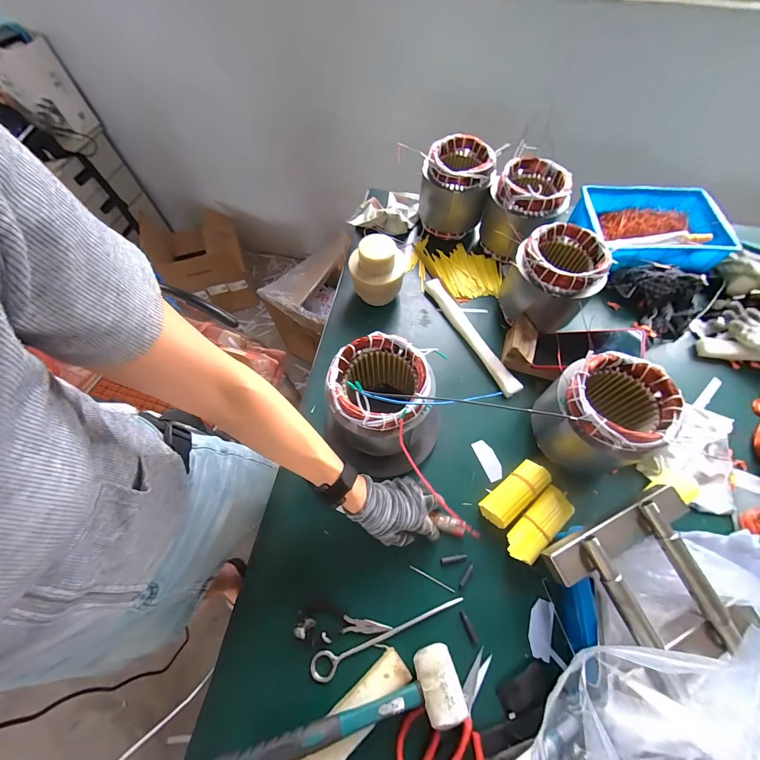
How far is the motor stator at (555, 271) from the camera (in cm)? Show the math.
Opposite edges: (594, 233), (506, 322)
Actual size ≈ 24.0 cm
Size in the image = √((594 - 506)² + (322 - 233)²) = 125 px
Focal length ≈ 320 px
Distance from the camera = focal length · actual size / size in the image = 320 · 24.0 / 125 = 61.4 cm
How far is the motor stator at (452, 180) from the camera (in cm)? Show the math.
Opposite edges: (467, 134), (439, 239)
Actual size ≈ 25.2 cm
Size in the image = √((467 - 439)² + (239 - 134)²) = 109 px
Distance from the camera = focal length · actual size / size in the image = 320 · 25.2 / 109 = 74.0 cm
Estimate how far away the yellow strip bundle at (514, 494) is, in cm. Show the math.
Opposite edges: (487, 520), (541, 465)
Actual size ≈ 12.4 cm
Size in the image = √((541 - 487)² + (520 - 465)²) = 77 px
Distance from the camera = focal length · actual size / size in the image = 320 · 12.4 / 77 = 51.5 cm
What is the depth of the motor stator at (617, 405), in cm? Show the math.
Opposite edges: (532, 410), (682, 410)
Actual size ≈ 23.6 cm
Size in the image = 682 - 532 = 150 px
Distance from the camera = focal length · actual size / size in the image = 320 · 23.6 / 150 = 50.3 cm
